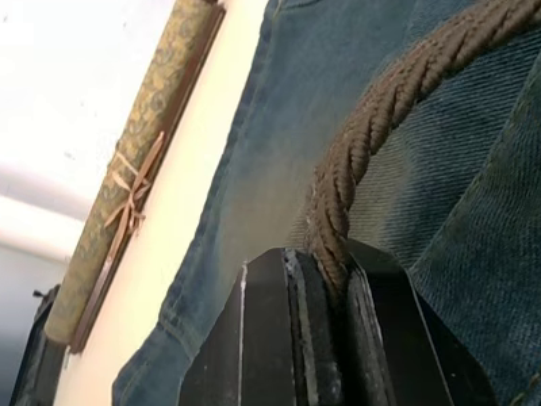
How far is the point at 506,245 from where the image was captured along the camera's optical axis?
0.310 ft

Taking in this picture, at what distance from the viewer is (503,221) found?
0.096 metres

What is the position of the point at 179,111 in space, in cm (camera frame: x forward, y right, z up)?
(53.8, -9.1, 9.0)

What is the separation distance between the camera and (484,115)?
0.114 m

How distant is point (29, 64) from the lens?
63.1 centimetres

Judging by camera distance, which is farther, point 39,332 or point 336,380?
point 39,332

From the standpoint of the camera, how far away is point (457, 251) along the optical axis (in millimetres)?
103

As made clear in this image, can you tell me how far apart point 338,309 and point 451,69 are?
39 mm

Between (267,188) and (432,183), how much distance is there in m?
0.162

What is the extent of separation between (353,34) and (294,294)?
0.194 m

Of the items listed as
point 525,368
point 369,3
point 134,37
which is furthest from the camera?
point 134,37

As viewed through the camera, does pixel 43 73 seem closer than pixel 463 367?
No

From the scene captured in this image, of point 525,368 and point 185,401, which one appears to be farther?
point 525,368

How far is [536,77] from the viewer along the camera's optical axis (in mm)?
98

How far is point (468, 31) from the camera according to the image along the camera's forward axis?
78mm

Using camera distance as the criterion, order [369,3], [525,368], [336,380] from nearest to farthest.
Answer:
[336,380]
[525,368]
[369,3]

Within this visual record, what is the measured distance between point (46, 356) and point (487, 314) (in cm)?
67.2

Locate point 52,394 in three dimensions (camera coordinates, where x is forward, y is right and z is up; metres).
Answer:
(0.636, -0.265, -0.232)

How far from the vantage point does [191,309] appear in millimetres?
323

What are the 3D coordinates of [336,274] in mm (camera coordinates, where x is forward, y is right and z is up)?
(75, 9, -10)

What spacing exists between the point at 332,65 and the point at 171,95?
0.309m

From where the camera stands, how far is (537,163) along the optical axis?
0.303 feet

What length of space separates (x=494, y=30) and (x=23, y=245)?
2.402 ft
